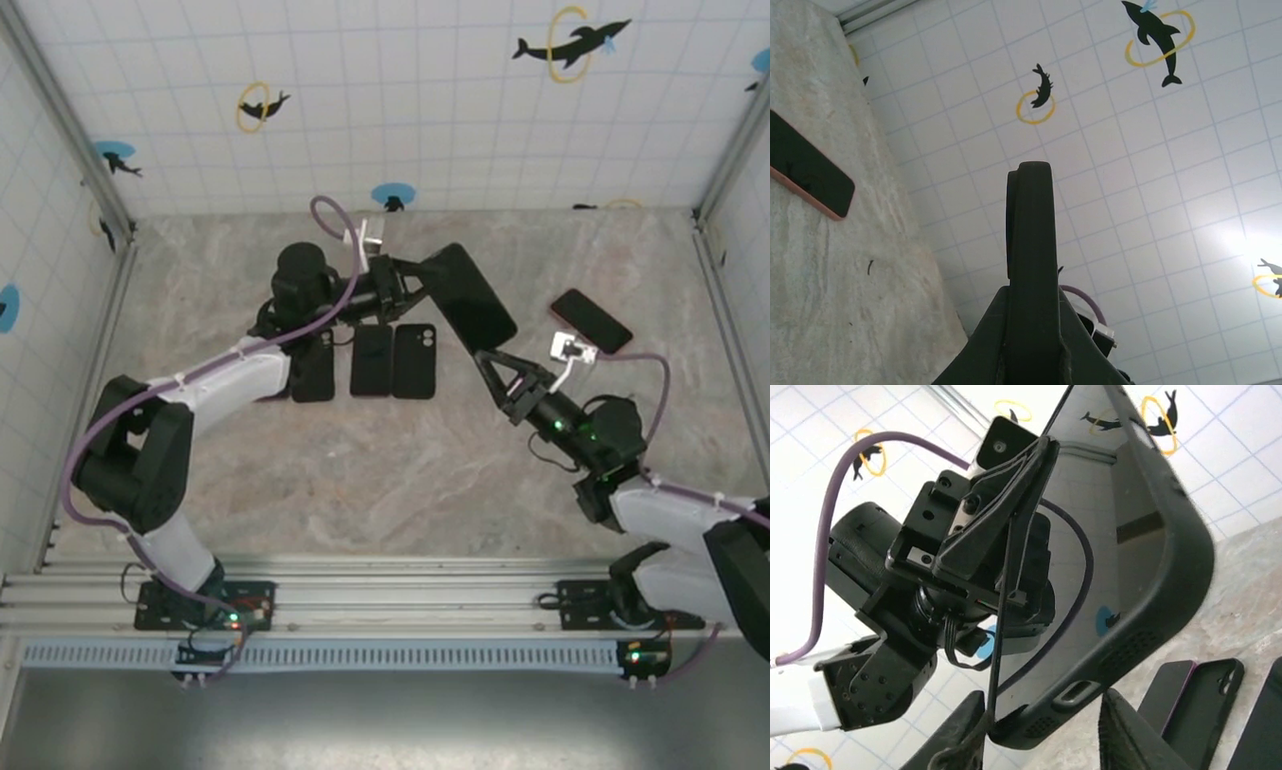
(1) What's the distance between the gripper's fingertips and the phone located at column 1127, row 507?
[A] 107 mm [B] 210 mm [C] 54 mm [D] 413 mm
Solution: [C]
